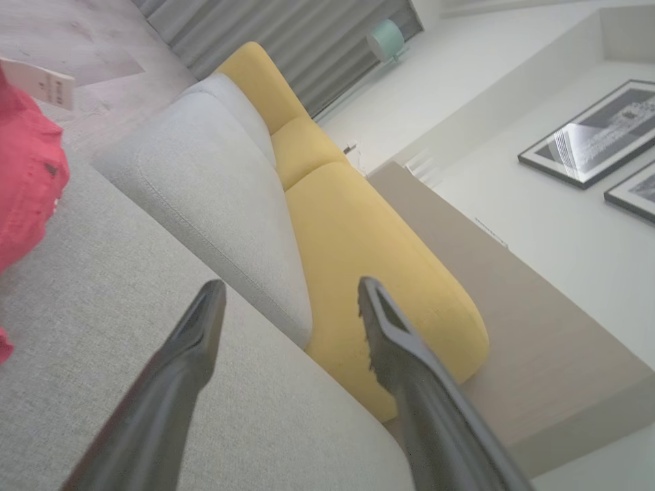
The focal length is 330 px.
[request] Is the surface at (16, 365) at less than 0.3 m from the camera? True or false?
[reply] True.
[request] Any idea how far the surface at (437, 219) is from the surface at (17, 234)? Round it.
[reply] 1.41 m.
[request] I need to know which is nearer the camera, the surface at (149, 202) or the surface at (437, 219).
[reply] The surface at (149, 202).
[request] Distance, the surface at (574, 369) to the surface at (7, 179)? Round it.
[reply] 1.02 m.
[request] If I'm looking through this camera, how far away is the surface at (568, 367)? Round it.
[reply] 0.80 m.
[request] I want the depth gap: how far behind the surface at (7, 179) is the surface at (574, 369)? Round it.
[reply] 0.64 m.
